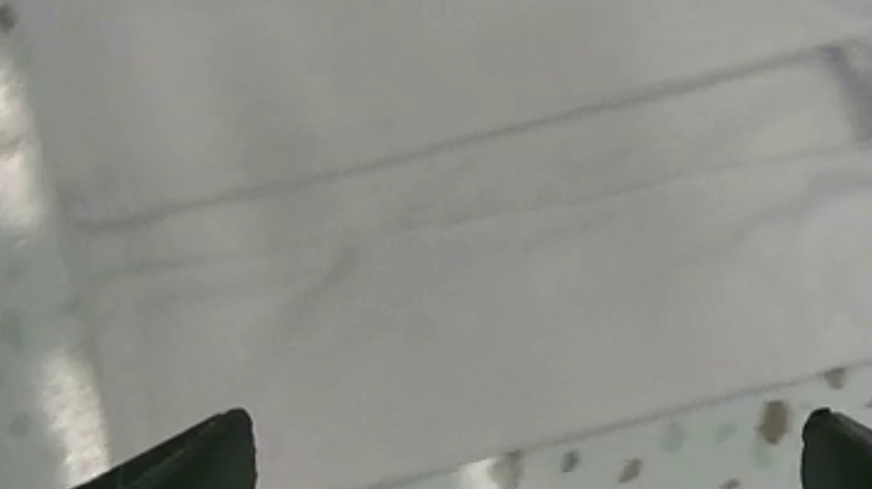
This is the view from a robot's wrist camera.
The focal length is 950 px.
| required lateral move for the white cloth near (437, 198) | Left. |
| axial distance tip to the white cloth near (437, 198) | 22.1 centimeters. |
